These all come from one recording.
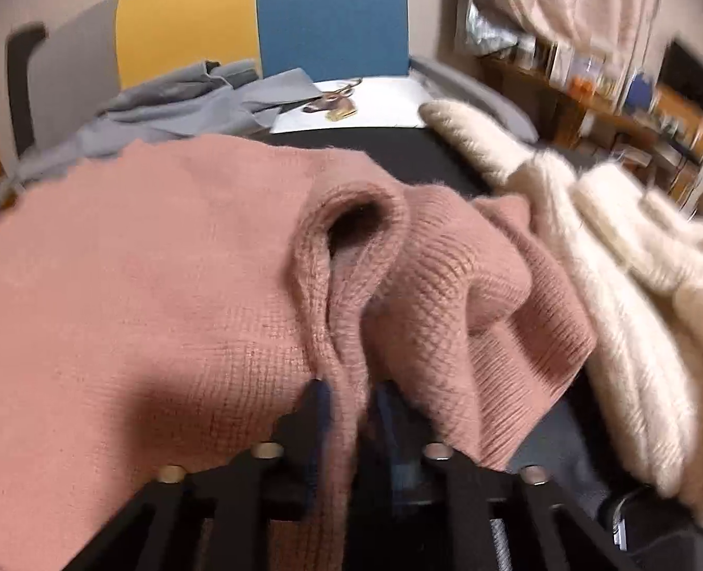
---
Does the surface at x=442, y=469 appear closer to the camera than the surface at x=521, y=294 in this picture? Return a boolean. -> true
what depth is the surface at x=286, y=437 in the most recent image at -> Depth: 7.9 centimeters.
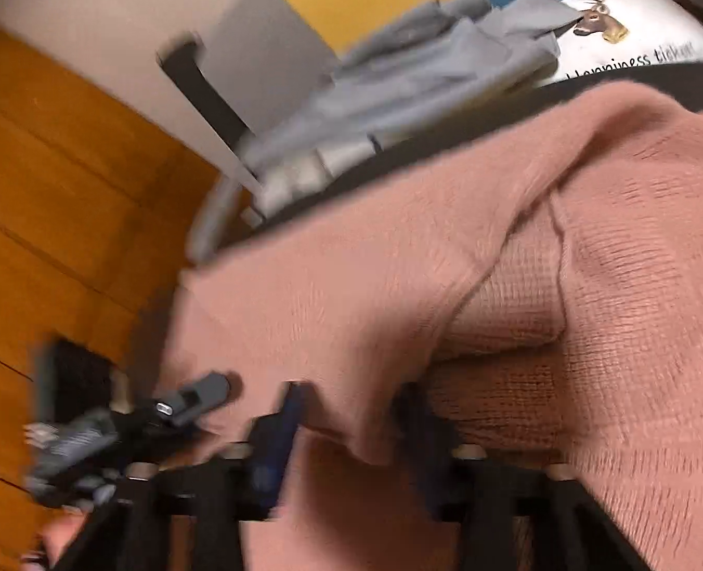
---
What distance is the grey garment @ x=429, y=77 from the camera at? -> The depth is 41.6 centimeters.
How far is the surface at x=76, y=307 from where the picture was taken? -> Maybe 76.7 centimeters.
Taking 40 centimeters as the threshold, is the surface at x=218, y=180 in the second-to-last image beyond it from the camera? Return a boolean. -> false
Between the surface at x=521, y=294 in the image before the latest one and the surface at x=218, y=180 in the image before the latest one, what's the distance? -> My estimate is 20.4 centimeters.
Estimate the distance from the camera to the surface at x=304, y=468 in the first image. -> I'd estimate 6.8 centimeters.
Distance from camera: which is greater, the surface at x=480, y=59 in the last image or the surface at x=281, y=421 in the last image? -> The surface at x=480, y=59 in the last image is more distant.
